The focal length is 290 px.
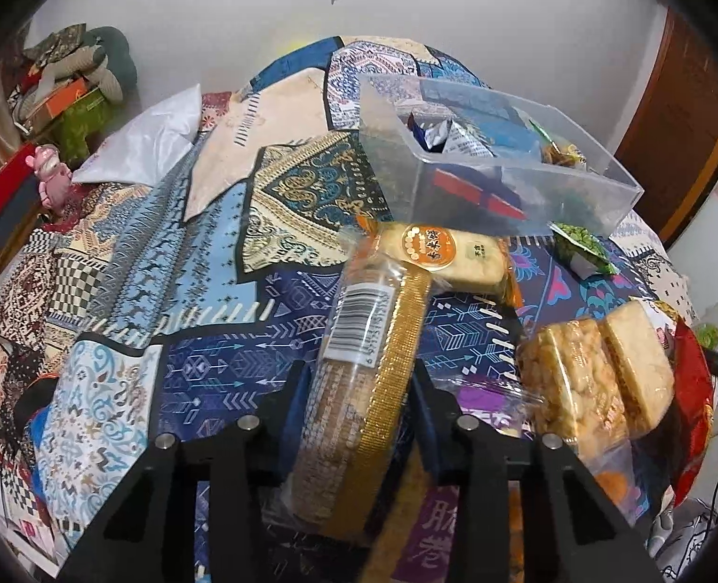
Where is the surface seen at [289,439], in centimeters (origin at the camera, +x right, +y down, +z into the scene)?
(-2.1, 4.5, 7.8)

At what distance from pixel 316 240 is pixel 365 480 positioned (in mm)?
150

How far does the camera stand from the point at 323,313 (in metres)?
0.15

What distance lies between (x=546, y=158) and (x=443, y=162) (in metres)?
0.19

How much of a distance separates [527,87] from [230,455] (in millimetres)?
1833

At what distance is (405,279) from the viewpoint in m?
0.11

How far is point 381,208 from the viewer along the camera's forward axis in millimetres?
206

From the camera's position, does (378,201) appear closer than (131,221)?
Yes

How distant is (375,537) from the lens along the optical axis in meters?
0.08

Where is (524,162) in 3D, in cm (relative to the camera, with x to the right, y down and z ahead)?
(9.9, -7.7, 14.0)

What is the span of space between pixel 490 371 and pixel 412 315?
6.2 cm

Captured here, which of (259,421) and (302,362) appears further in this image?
(302,362)

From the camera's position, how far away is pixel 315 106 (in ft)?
1.10

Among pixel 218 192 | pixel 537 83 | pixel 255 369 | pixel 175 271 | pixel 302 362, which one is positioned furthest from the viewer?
pixel 537 83

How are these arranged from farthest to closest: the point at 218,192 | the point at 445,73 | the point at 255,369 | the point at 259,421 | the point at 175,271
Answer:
the point at 445,73 > the point at 218,192 > the point at 175,271 > the point at 255,369 > the point at 259,421

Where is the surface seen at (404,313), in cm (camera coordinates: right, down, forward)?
(1.7, 0.8, 10.6)

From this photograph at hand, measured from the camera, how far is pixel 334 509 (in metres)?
0.08

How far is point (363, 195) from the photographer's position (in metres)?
0.21

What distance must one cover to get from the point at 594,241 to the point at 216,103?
2.905 ft

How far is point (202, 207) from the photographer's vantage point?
240 mm

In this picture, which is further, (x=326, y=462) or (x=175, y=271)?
(x=175, y=271)

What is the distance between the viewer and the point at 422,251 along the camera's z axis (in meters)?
0.15

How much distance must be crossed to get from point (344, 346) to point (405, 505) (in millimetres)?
66
